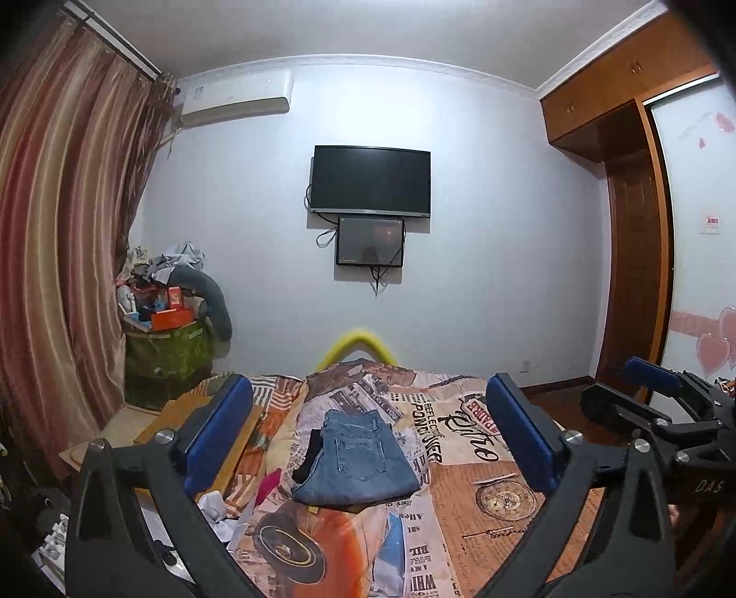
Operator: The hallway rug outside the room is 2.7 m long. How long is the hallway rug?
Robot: 2.7 m
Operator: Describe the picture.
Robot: A bedroom is seen from behind black and blue grippers, with denim on a patterned bed and screens on the far wall.
Operator: Distance of the pants at (356, 453) relative to the spot at (353, 229)? [meters] Round it.
Robot: ~1.3 metres
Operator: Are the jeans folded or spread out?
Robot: Folded
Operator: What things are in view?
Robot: A bed, jeans, curtains, two wall-mounted screens, an air conditioner, wooden cabinets and black and blue grippers are in view.
